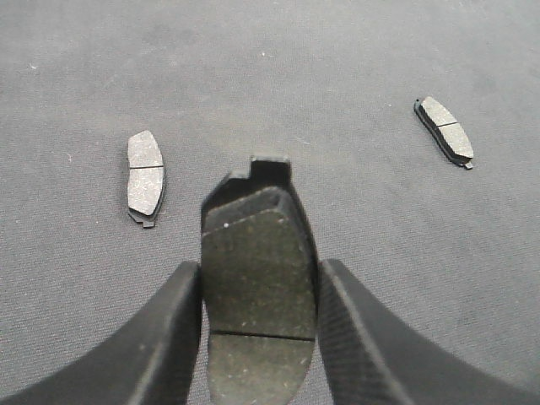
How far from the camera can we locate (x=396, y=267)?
1.366 feet

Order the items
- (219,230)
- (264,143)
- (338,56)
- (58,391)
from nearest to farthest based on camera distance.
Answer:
(58,391) → (219,230) → (264,143) → (338,56)

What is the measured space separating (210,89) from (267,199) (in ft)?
1.40

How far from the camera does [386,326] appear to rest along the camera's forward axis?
0.08 meters

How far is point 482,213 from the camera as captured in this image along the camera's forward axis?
47.0 centimetres

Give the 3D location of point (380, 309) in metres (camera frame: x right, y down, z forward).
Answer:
(0.026, 0.026, 0.089)

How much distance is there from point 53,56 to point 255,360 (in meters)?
0.49

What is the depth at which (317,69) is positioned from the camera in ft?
1.84

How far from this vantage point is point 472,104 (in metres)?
0.57

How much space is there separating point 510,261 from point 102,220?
41.8 centimetres

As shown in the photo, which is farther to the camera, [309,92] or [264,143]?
[309,92]

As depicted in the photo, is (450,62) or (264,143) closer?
(264,143)

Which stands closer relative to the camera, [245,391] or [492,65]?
[245,391]

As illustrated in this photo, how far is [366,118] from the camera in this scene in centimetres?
52.5

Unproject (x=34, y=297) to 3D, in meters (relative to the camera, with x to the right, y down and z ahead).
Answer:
(-0.186, 0.093, 0.346)

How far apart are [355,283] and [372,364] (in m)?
0.03

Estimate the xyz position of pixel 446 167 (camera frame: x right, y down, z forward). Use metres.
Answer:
(0.223, -0.021, 0.500)

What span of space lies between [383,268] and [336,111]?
0.21 meters

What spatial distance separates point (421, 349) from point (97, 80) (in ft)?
1.61

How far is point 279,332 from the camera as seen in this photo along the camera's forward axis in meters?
0.12

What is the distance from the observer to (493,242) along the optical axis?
45.1 cm

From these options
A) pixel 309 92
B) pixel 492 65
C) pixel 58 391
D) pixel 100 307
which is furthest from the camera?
pixel 492 65

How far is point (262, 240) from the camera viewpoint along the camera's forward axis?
10.7cm
